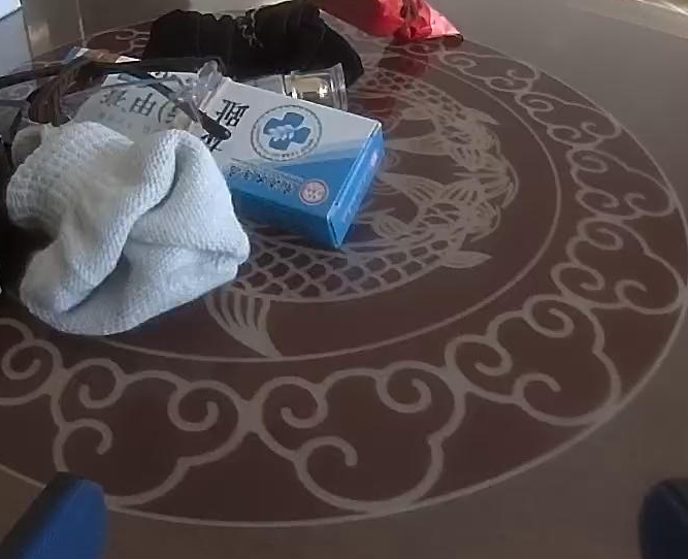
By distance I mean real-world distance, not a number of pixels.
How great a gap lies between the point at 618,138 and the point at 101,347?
0.243 metres

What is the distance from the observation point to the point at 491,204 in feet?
0.763

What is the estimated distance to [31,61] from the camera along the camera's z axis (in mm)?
333

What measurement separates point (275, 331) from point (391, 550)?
0.074m

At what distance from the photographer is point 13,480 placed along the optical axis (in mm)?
143

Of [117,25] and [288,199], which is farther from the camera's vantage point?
[117,25]

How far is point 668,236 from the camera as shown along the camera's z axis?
0.738ft

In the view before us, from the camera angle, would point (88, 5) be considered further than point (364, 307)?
Yes

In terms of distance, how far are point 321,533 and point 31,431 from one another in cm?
8.3

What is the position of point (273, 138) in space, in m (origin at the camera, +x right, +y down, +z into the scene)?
(-0.023, -0.047, 0.206)

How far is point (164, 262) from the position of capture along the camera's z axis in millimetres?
165

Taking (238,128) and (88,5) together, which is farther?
(88,5)

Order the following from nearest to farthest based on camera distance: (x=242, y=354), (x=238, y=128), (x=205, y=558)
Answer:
(x=205, y=558)
(x=242, y=354)
(x=238, y=128)

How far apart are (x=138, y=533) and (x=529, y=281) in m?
0.142

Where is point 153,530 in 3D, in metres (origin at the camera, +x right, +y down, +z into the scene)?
(-0.045, 0.059, 0.137)

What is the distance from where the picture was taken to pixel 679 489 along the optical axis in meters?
0.095

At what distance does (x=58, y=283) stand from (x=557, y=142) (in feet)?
0.706

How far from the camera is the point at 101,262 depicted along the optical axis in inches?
6.37

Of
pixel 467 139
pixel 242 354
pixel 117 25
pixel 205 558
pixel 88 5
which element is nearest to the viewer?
pixel 205 558

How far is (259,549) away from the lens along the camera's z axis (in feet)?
0.444

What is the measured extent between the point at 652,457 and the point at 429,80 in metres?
0.219

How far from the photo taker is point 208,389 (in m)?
0.168

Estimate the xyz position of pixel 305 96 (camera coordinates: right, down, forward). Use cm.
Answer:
(-1.5, -6.9, 23.4)
